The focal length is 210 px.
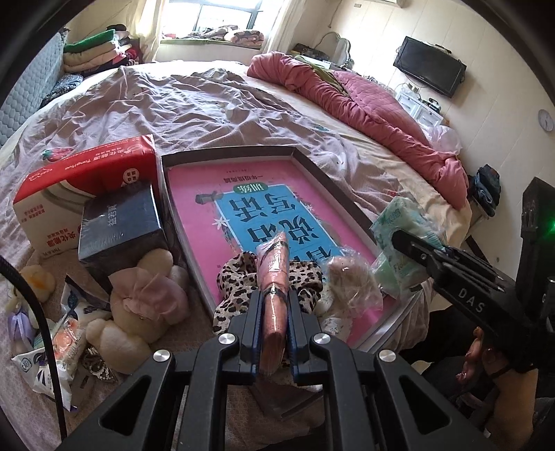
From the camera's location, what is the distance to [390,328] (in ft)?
0.59

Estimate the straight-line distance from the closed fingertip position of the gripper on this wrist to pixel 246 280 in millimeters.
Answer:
35

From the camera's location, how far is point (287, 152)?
0.34 meters

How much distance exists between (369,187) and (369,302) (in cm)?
30.1

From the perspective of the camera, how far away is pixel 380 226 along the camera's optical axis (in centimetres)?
18.5

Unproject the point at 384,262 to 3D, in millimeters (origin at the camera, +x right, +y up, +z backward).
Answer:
(118, -21, -207)

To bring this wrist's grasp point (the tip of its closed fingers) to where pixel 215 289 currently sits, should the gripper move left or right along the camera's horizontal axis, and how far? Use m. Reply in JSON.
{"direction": "left", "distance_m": 0.052}

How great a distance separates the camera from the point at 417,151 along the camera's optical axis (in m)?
0.61

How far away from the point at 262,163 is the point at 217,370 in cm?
31.4

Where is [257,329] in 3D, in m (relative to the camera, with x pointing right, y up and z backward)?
(-0.007, -0.036, -0.082)

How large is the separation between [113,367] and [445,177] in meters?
0.92

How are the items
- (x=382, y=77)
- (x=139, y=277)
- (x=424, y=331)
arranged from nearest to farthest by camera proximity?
(x=139, y=277), (x=424, y=331), (x=382, y=77)

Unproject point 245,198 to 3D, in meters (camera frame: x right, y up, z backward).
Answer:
(-0.038, 0.056, -0.265)

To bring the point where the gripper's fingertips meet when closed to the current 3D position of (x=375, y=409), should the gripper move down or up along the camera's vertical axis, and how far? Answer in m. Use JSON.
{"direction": "down", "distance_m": 0.023}

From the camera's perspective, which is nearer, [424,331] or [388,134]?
[424,331]

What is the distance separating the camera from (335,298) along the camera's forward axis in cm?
17.7

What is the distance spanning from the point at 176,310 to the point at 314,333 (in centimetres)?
11.0

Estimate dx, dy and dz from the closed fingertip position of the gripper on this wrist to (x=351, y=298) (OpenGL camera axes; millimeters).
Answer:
(66, -13, -42)

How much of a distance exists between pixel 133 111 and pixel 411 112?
2199 millimetres

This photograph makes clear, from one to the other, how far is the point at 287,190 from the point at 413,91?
2.47 m

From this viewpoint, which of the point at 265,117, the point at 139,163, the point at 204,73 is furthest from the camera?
the point at 204,73

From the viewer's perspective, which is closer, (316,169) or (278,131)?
(316,169)

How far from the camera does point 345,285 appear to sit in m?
0.18

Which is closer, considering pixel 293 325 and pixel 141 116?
pixel 293 325

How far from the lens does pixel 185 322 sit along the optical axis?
15.8cm

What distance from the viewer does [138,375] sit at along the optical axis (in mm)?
51

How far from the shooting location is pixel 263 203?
0.878ft
